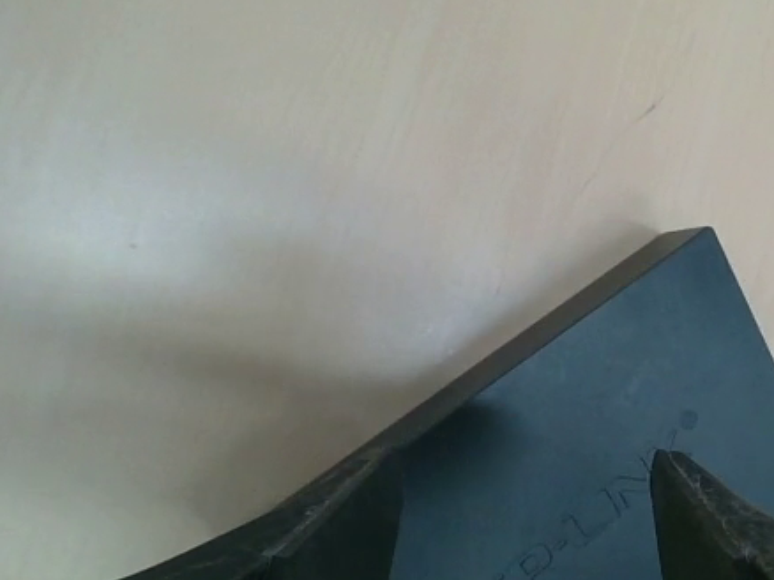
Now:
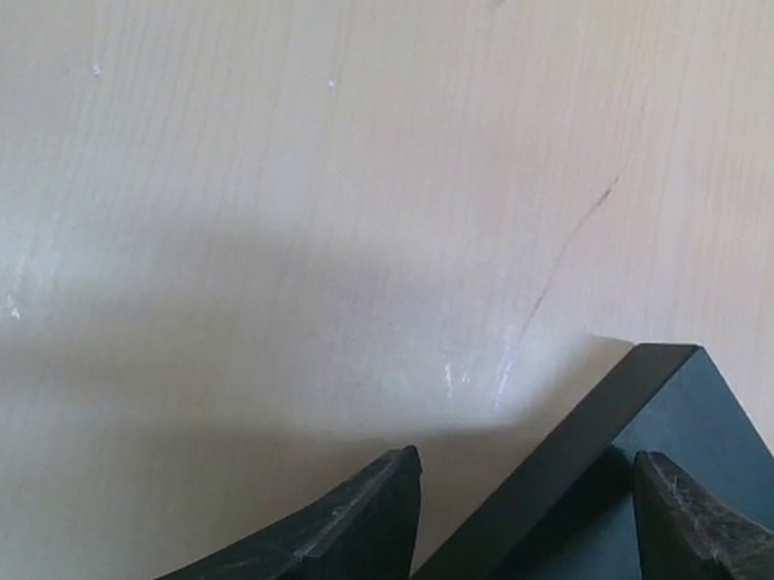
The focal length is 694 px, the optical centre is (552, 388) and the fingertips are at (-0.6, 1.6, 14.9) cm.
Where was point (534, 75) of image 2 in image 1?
[606, 4]
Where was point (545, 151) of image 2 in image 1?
[606, 66]
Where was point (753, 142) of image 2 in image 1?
out of view
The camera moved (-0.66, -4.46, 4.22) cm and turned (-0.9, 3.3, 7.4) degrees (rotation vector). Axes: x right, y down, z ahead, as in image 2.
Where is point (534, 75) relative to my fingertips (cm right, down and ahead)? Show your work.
In image 1: (606, 4)
Lens distortion: small
With the camera's turn undone = (606, 4) rotated by (0.9, -3.3, -7.4) degrees = (515, -11)
Shift in y = -11 − 75 = -86 px
Pixels from centre = -11 − 388 = -399 px
Depth = (focal length × move down − pixels from centre × move ahead) ÷ shift = (694 × (-4.46) − (-399) × 4.22) ÷ (-86) = (-3095.24 − (-1683.78)) ÷ (-86) = -1411.46 ÷ (-86) = 16.4 cm
Right of the camera = (x − centre x) × depth ÷ focal length = (534 − 552) × 16.4 ÷ 694 = -0.4 cm
Down from the camera = (y − centre y) × depth ÷ focal length = (75 − 388) × 16.4 ÷ 694 = -7.4 cm
Offset = (right, down, depth) − fingertips = (-0.4, -7.4, 16.4) − (-0.6, 1.6, 14.9) = (0.2, -9.0, 1.5) cm
Would the fingertips close on that exact spot? no
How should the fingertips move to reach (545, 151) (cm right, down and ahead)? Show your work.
In image 1: (606, 66)
Lens distortion: small
With the camera's turn undone = (606, 66) rotated by (0.9, -3.3, -7.4) degrees = (523, 51)
Shift in y = 51 − 151 = -100 px
Pixels from centre = 51 − 388 = -337 px
Depth = (focal length × move down − pixels from centre × move ahead) ÷ shift = (694 × (-4.46) − (-337) × 4.22) ÷ (-100) = (-3095.24 − (-1422.14)) ÷ (-100) = -1673.1 ÷ (-100) = 16.7 cm
Right of the camera = (x − centre x) × depth ÷ focal length = (545 − 552) × 16.7 ÷ 694 = -0.2 cm
Down from the camera = (y − centre y) × depth ÷ focal length = (151 − 388) × 16.7 ÷ 694 = -5.7 cm
Offset = (right, down, depth) − fingertips = (-0.2, -5.7, 16.7) − (-0.6, 1.6, 14.9) = (0.4, -7.3, 1.8) cm
Would the fingertips close on that exact spot? no
